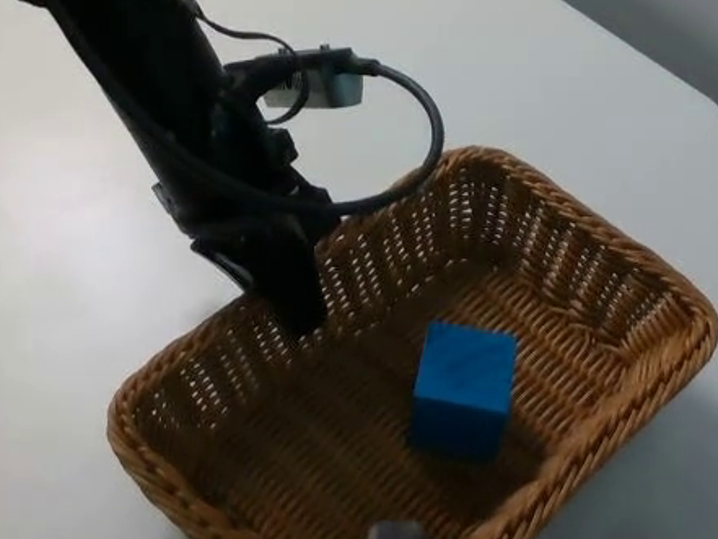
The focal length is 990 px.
How far does the camera sit from the spot at (373, 228)?
A. 0.578 m
B. 0.287 m
A.
Compute the depth of the spot at (302, 477) in camera coordinates.
A. 0.971 m
B. 0.534 m
B.
If I'm looking through this camera, how far away is the spot at (359, 207)?
A. 0.277 m
B. 0.467 m
B.
Find the depth of the spot at (471, 269).
A. 0.632 m
B. 1.200 m
A.
Which is closest to the camera between the spot at (38, 276) and the spot at (77, 464)?
A. the spot at (77, 464)
B. the spot at (38, 276)
A.
Estimate the distance from the camera to the spot at (674, 378).
A. 0.753 m
B. 0.514 m
C. 1.102 m
B.
The spot at (77, 464) and the spot at (302, 477): distance?
A. 0.124 m
B. 0.064 m
C. 0.241 m
D. 0.033 m
A.
